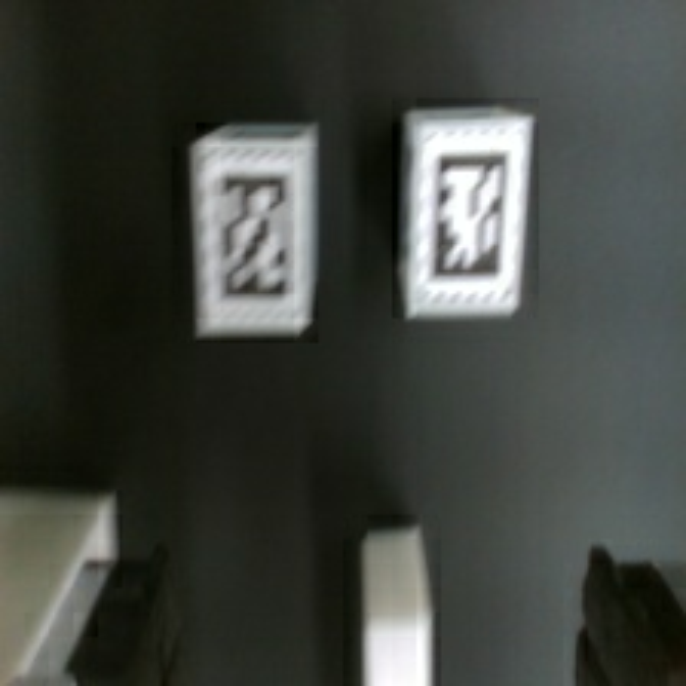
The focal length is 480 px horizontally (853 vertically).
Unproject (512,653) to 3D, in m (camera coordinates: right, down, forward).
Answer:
(0.068, 0.073, 0.199)

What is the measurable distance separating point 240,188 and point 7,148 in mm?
90

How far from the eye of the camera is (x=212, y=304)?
14.3cm

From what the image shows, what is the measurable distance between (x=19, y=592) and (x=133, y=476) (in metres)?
0.041

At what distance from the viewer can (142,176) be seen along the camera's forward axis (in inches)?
6.55

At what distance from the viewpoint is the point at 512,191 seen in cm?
13.9

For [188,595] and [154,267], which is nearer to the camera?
[154,267]

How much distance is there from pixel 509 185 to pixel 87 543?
0.510 ft

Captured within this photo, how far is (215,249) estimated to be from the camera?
0.461 feet

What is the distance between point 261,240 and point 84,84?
0.073 meters

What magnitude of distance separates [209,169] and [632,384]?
0.156 m

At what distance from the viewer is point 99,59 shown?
160 millimetres

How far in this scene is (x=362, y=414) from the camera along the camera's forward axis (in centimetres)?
18.1

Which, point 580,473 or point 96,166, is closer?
point 96,166

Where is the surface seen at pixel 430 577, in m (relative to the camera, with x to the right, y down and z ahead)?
(0.033, 0.054, 0.193)

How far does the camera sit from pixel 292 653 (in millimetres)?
196

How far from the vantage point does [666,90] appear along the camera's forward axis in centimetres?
16.5

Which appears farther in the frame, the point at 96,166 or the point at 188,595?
the point at 188,595

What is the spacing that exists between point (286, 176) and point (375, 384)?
0.202ft

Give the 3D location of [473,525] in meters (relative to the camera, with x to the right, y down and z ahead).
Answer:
(0.049, 0.041, 0.189)

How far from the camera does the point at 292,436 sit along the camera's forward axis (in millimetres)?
182
